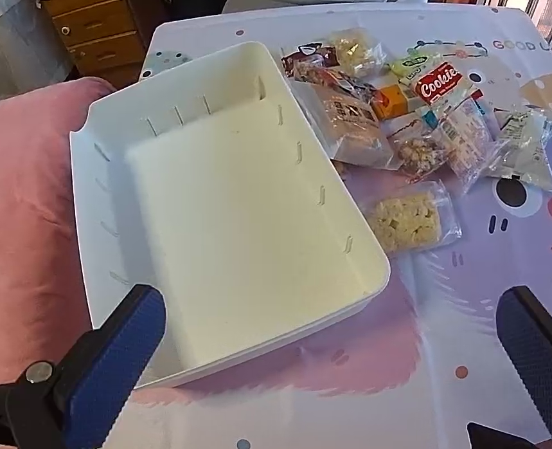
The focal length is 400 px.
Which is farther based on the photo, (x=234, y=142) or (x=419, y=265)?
(x=234, y=142)

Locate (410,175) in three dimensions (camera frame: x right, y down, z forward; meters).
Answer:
(0.147, -0.052, 0.413)

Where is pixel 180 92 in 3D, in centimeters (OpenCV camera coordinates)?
(-12.0, -15.6, 45.6)

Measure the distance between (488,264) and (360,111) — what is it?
21.4 centimetres

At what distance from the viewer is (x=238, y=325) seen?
1.256ft

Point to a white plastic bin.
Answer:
(354, 300)

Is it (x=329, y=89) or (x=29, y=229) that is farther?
(x=29, y=229)

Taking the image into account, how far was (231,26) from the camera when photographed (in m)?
0.583

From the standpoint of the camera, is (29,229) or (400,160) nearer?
(400,160)

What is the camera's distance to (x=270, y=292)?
1.291 feet

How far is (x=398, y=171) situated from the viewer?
421mm

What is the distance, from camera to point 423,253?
38.9 centimetres

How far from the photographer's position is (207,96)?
1.563ft

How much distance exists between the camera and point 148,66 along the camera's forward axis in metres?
0.565

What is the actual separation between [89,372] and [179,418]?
0.318m

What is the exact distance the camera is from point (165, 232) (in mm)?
438

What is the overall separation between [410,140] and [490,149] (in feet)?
0.305

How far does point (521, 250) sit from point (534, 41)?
1.303ft
